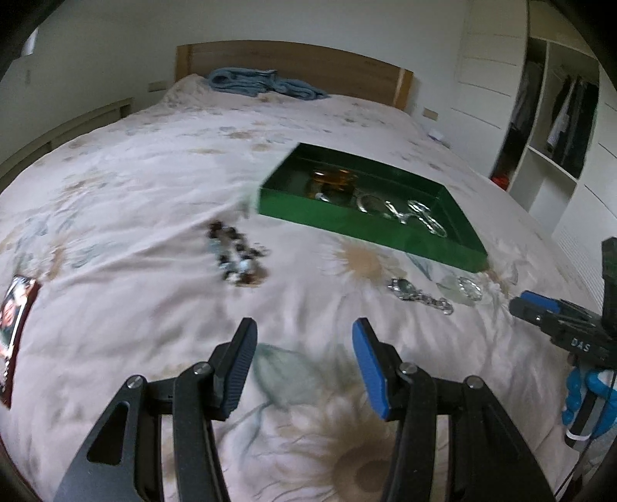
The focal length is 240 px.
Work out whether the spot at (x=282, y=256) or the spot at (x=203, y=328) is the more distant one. spot at (x=282, y=256)
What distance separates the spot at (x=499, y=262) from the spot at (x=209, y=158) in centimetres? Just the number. 51.8
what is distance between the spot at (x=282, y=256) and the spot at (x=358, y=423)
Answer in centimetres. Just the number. 15.5
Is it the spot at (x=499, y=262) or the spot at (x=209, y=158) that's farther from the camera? spot at (x=209, y=158)
